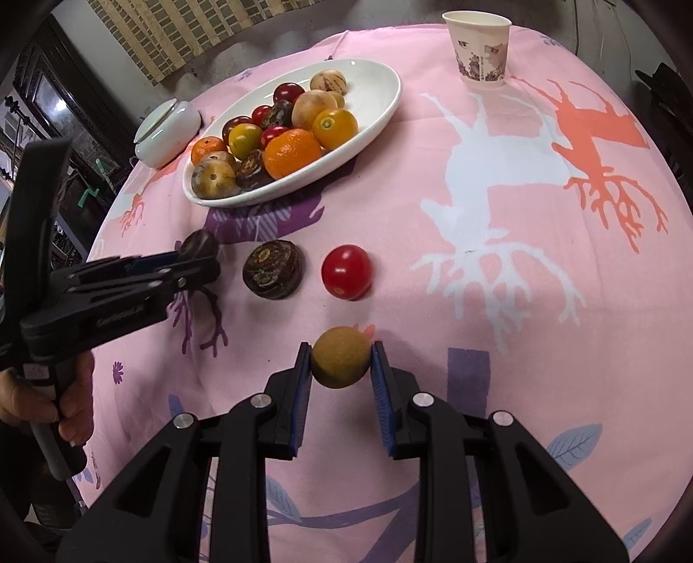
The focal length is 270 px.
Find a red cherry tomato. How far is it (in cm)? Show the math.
Pixel: (347, 270)
Edges: (346, 245), (346, 299)
Size in pixels = 299 - 245 = 54 px
Actual size: about 3.1 cm
Distance = focal length * actual size / size in pixels = 270 * 3.1 / 54 = 15.5 cm
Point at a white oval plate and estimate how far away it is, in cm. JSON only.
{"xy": [374, 92], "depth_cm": 23.2}
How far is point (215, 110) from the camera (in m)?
0.359
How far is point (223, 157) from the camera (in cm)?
22.9
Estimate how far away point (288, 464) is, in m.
0.133
